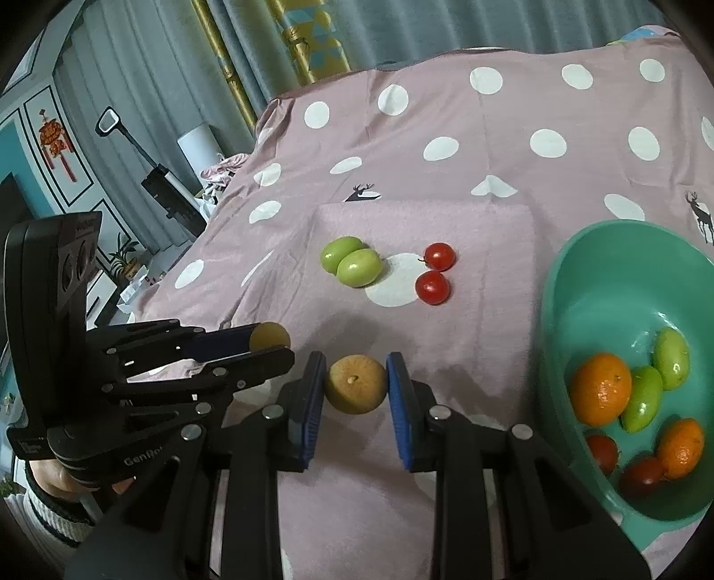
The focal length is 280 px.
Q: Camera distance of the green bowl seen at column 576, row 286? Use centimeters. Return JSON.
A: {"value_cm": 15.2}
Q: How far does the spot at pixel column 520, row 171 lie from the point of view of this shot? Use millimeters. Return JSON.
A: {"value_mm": 332}
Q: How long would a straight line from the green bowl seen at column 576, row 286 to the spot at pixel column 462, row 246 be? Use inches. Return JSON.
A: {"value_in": 5.0}
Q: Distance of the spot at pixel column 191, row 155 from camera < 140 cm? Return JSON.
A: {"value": true}
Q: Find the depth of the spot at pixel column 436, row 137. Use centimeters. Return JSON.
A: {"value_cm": 44.7}
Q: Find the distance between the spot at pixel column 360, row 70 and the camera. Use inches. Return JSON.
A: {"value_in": 18.1}
